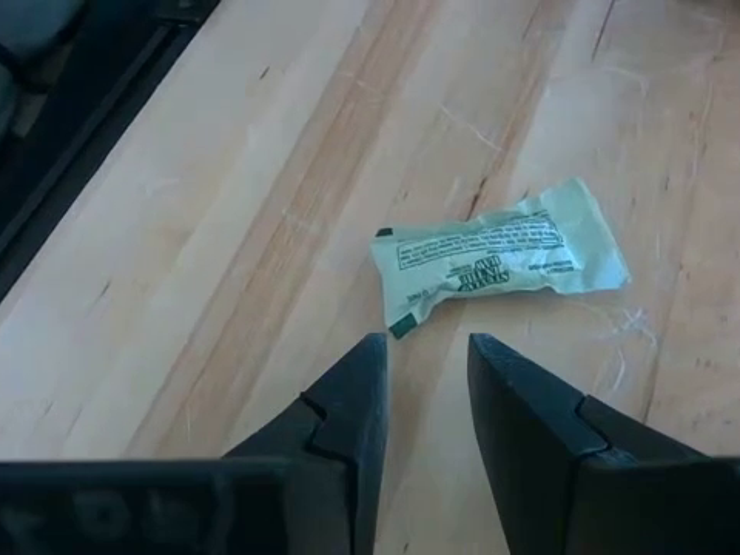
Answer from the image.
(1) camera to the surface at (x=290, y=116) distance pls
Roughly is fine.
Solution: 17 centimeters
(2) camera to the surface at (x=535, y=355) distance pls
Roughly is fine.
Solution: 12 centimeters
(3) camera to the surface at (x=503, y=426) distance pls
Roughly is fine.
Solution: 8 centimeters
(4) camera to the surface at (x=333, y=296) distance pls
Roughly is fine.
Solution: 13 centimeters
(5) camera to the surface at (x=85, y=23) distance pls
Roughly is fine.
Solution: 49 centimeters
